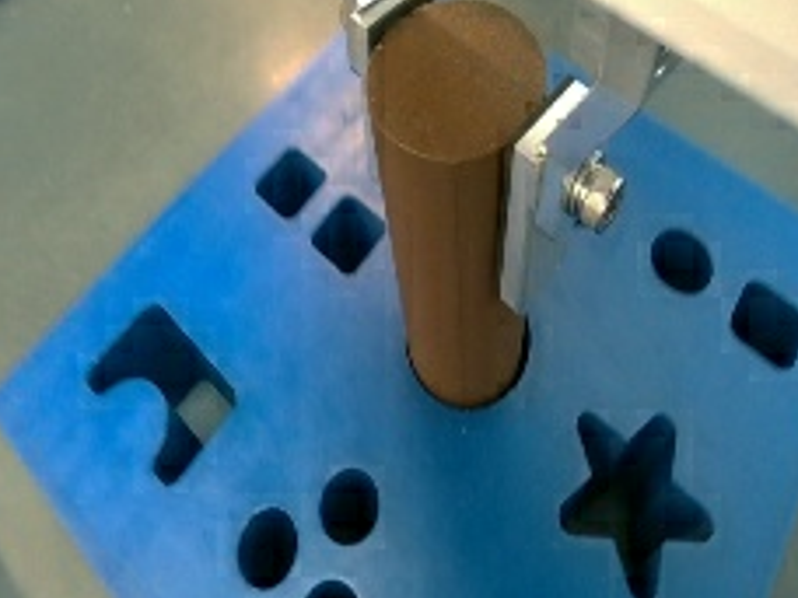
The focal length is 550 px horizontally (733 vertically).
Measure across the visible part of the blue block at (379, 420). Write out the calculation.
True size: about 24.4 cm
Edges: (71, 313), (779, 560)
Apparent size = sqrt((779 - 71)^2 + (560 - 313)^2) = 750 px
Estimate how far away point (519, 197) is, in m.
0.111
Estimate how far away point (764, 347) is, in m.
0.206
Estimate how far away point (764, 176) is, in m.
0.277
